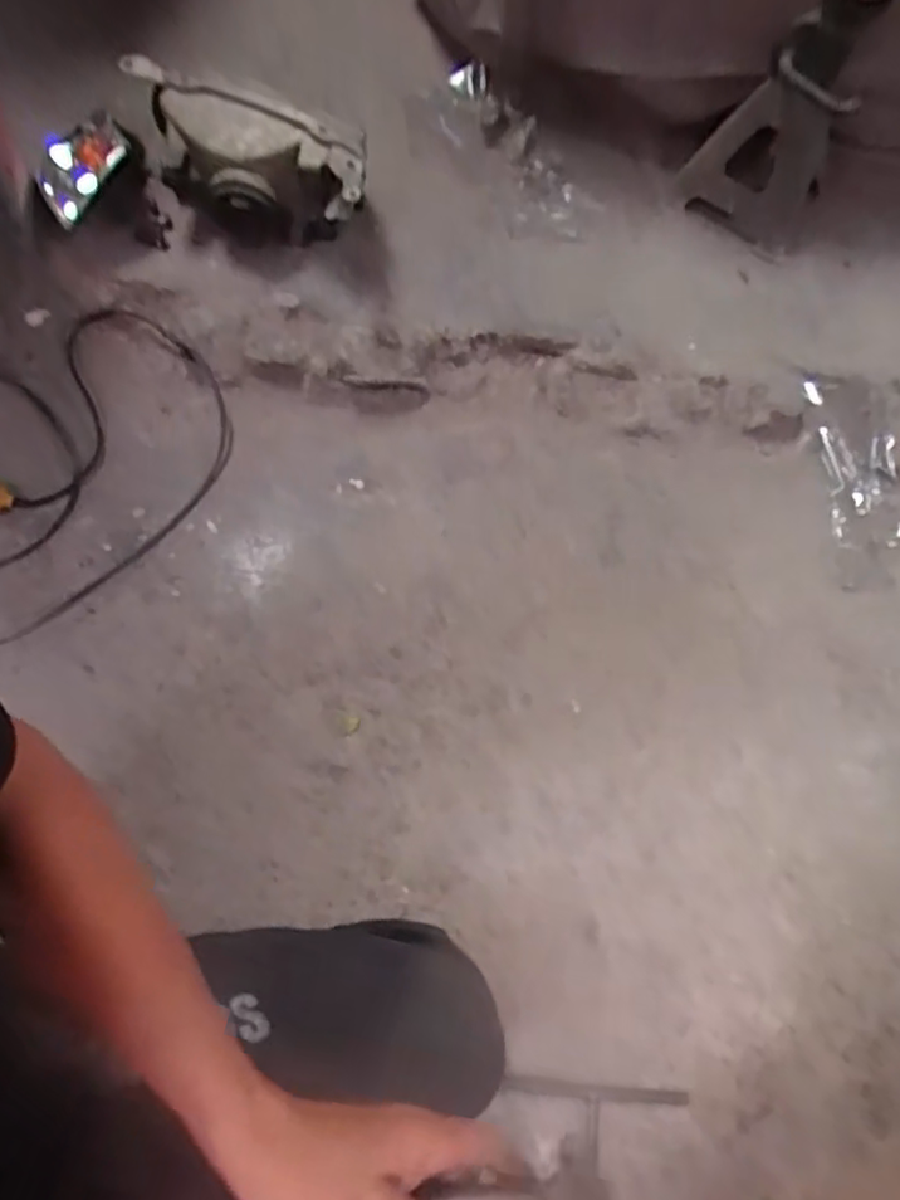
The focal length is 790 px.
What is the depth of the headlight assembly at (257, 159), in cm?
97.2
